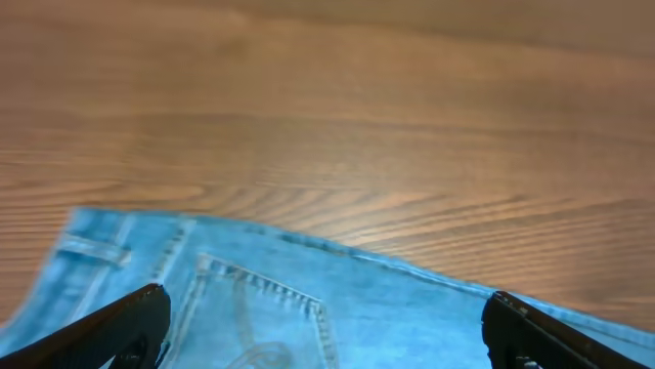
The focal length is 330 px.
How far off is pixel 276,70 from whoever took this picture (mm)? Number only.
410
How far is pixel 592,44 from me, looking through this camera (mm)? Number only.
519
Is pixel 316,330 nearer the camera than pixel 631,216 is? Write 1 for yes and 0 for no.
1
How far does the camera sit from pixel 110,198 (mm)? Number only.
320
Pixel 407,199 nearer to the lens than pixel 622,182? Write 1 for yes and 0 for no.
1
Measure pixel 276,70 to pixel 631,216, straight line. Report lengths in mm. Number only.
482
How far is pixel 110,198 located from pixel 316,330 (mm)? Number only.
234
Can you measure pixel 622,182 to pixel 592,44 (mm)? Number only.
237
